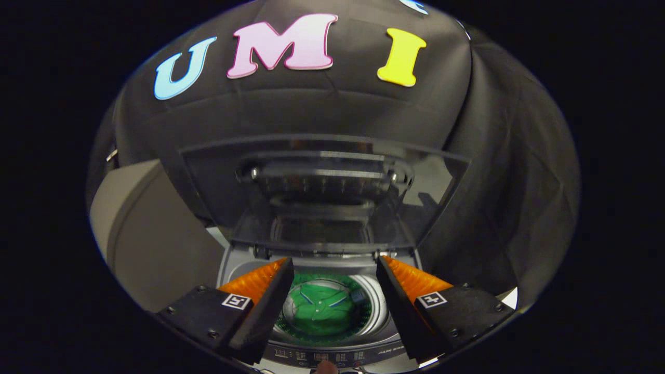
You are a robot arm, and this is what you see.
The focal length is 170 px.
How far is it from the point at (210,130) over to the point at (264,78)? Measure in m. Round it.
About 0.32 metres.
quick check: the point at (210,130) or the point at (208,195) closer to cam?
The point at (208,195).
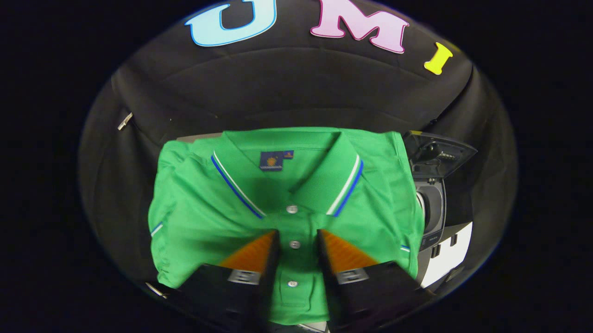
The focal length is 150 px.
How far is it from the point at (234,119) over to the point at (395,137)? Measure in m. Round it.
About 0.73 metres.
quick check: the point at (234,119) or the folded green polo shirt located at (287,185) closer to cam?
The folded green polo shirt located at (287,185).
